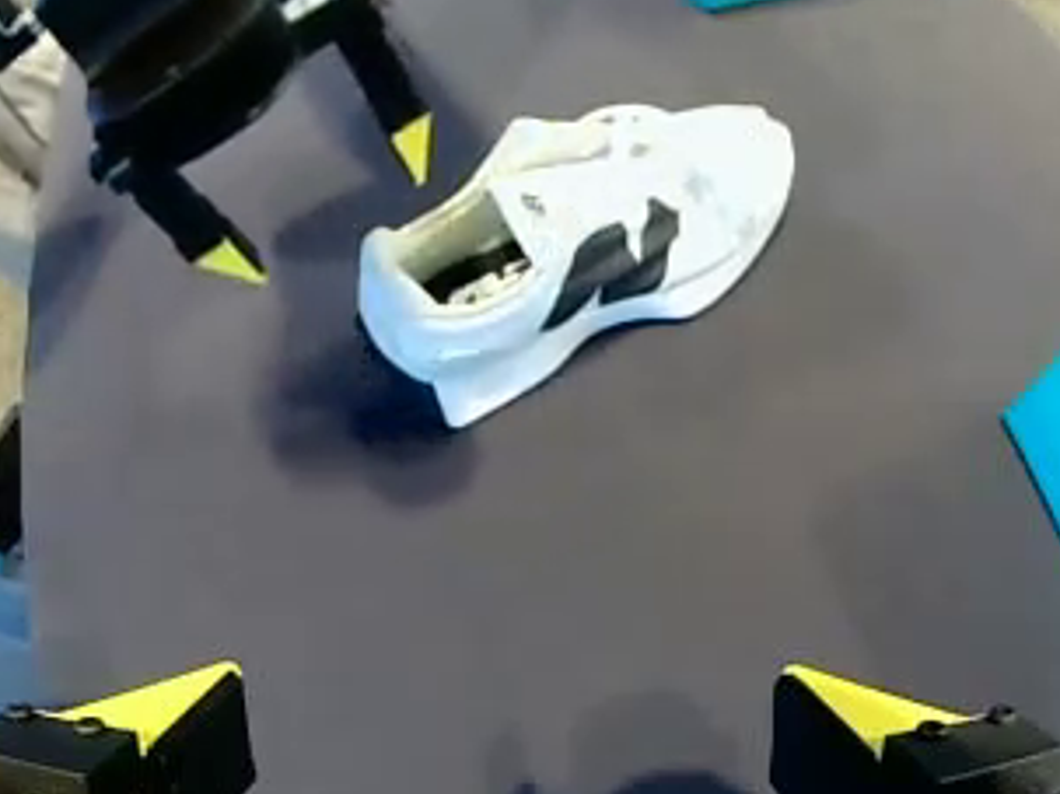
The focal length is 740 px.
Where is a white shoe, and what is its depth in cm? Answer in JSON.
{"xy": [624, 215], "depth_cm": 37.6}
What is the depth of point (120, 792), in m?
0.068
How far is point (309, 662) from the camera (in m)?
0.389
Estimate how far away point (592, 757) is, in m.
0.346
